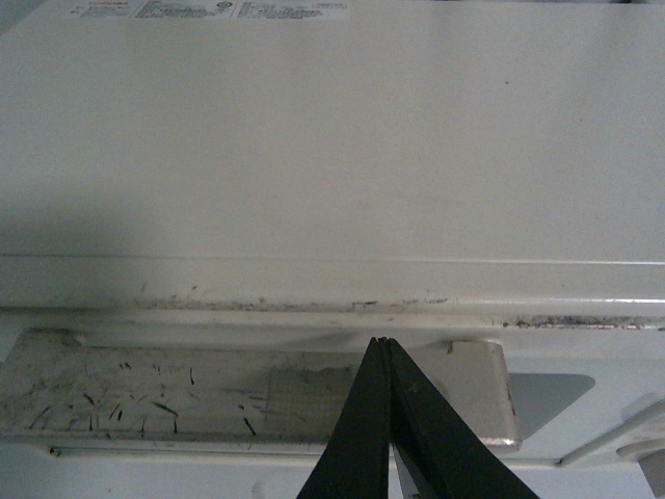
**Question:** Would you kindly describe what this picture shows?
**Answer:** A close-up view of a pale, scuffed surface with a horizontal ledge and a worn, recessed-looking strip marked with dark scratches, with a dark gripper in front.

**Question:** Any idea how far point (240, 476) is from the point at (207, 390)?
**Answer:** Roughly 0.191 m

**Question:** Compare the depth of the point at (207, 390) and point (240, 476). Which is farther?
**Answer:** Point (240, 476)

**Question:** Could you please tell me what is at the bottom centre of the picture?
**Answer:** Dark, pointed gripper fingers

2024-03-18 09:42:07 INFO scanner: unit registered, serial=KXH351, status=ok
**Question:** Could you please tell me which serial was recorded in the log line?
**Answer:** KXH351

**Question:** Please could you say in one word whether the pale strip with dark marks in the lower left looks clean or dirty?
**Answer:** Dirty

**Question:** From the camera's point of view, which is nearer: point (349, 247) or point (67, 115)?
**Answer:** Point (349, 247)

